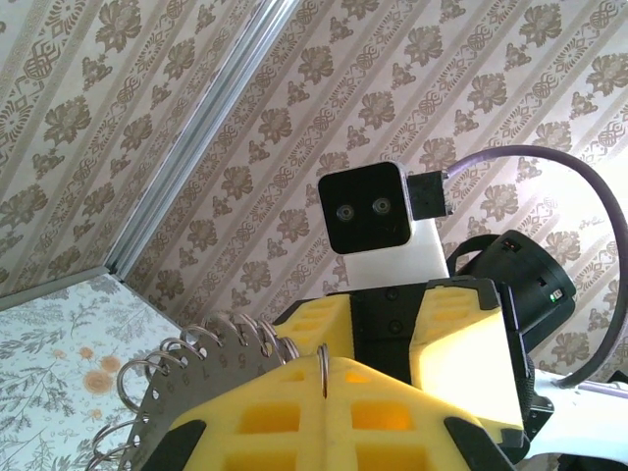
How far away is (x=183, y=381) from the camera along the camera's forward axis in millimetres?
114

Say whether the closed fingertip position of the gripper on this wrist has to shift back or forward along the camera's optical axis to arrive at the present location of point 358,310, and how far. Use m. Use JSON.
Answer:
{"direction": "forward", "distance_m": 0.089}

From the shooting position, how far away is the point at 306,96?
718 millimetres

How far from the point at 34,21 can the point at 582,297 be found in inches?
35.14

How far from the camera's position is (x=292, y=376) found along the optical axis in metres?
0.081

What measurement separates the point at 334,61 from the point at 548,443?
649 mm

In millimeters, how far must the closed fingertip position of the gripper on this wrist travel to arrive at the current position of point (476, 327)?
47

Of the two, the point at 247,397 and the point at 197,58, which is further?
the point at 197,58

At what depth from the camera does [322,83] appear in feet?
2.331

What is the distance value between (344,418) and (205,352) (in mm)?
61

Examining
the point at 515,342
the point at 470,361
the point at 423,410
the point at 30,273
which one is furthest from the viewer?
the point at 30,273

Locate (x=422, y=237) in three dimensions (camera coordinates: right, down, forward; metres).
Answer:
(0.051, 0.001, 0.187)

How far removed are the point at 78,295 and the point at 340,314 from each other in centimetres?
66.3

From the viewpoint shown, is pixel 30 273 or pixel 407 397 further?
pixel 30 273

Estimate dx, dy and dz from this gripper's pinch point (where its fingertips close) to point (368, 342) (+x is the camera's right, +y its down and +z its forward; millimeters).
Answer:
(22, 16, 87)

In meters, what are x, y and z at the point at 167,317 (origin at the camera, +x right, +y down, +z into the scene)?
(-0.309, 0.168, 0.785)

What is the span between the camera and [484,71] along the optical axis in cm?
66.6

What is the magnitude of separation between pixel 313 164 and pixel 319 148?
0.032 m

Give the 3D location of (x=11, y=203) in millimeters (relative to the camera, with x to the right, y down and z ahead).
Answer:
(-390, -41, 482)

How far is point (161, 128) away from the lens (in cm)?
66.4

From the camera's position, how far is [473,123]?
682 millimetres

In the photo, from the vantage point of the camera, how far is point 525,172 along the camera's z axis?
0.682 metres

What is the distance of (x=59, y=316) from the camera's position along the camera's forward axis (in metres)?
0.597

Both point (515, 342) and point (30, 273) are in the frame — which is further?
point (30, 273)

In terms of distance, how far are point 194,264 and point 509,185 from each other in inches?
25.12

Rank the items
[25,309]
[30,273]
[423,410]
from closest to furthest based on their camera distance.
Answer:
1. [423,410]
2. [25,309]
3. [30,273]

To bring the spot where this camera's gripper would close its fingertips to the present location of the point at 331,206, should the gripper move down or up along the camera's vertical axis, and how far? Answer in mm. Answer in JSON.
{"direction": "up", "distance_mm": 49}
